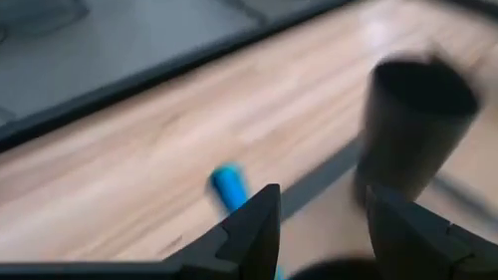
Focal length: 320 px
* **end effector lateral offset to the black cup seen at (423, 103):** right by 9.3 centimeters
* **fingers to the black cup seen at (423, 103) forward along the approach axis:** 16.2 centimeters
